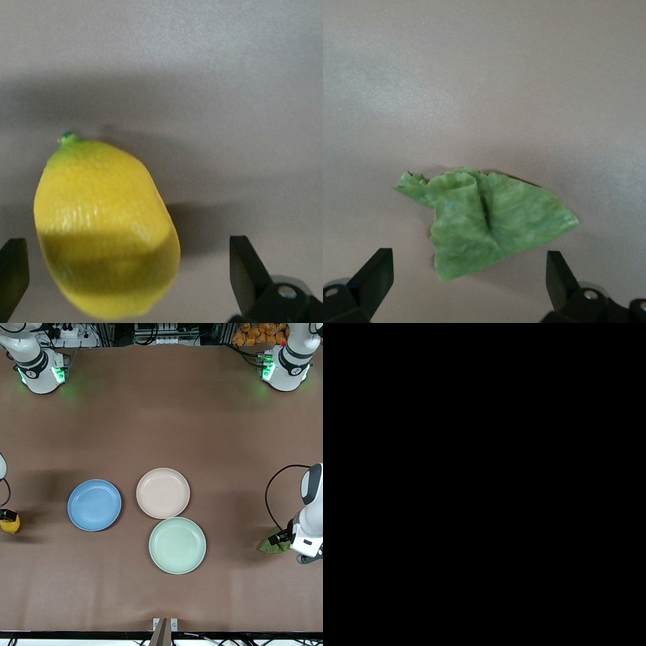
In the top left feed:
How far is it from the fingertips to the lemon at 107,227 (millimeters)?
24 millimeters.
